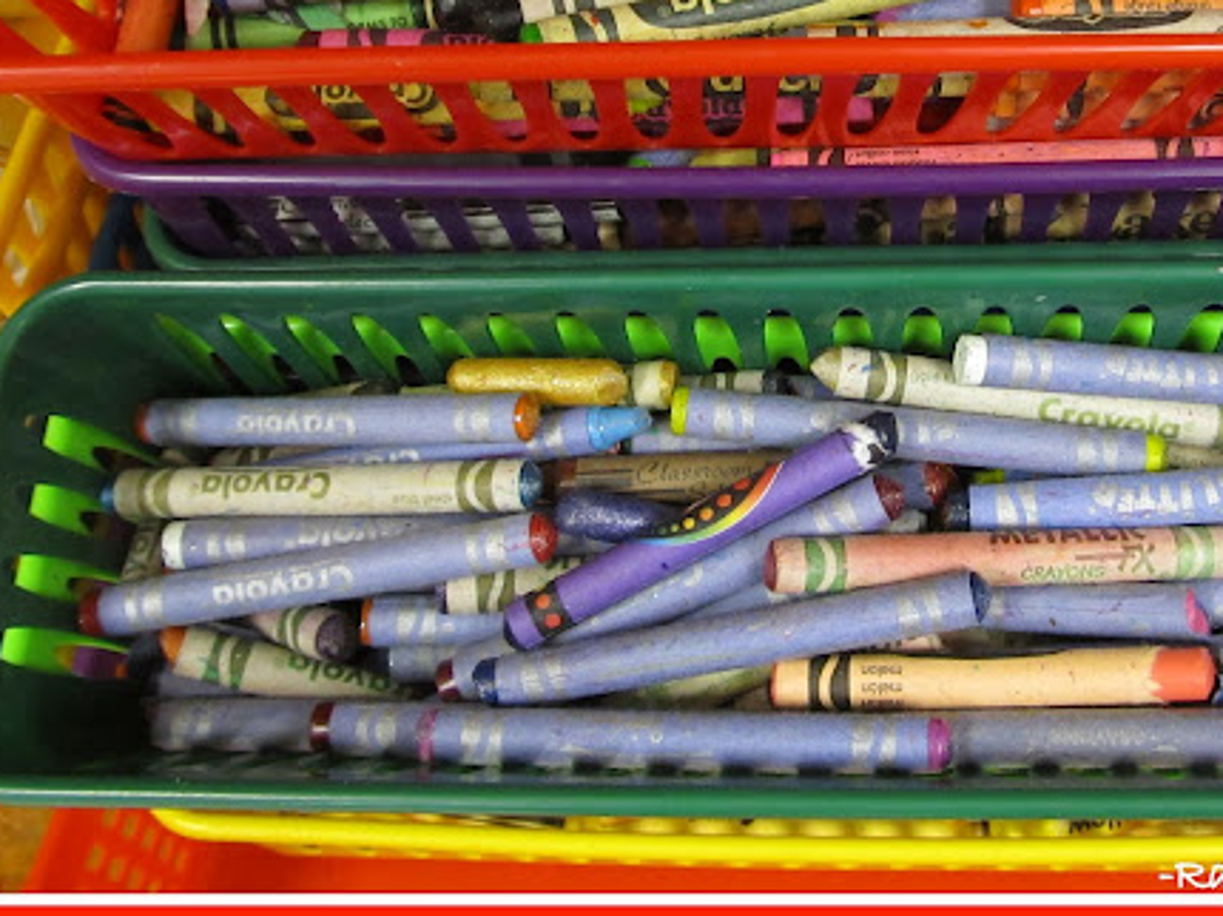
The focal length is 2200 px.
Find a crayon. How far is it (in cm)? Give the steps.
Location: (715, 641)
Endpoints: (436, 687), (982, 595)
Size in the image = √((982 − 436)² + (687 − 595)²) = 554 px
Real size ≈ 8.6 cm
Distance = focal length × real size / size in the image = 2200 × 8.6 / 554 = 34.2 cm
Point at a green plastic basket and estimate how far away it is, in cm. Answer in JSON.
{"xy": [735, 311], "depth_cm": 36.2}
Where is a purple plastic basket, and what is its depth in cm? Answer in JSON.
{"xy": [806, 200], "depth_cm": 38.5}
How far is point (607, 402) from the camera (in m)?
0.365
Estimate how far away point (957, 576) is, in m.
0.338
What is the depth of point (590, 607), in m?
0.347
